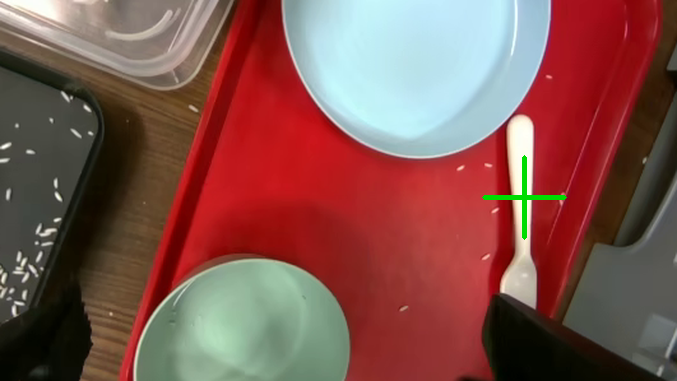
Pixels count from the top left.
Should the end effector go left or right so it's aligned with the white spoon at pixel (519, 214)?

Should be right.

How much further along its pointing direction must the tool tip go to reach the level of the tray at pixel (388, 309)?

Looks like 15.2 centimeters.

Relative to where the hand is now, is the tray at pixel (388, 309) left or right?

Right, judging by the image.

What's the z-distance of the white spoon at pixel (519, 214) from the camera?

30.6 centimeters from the camera.

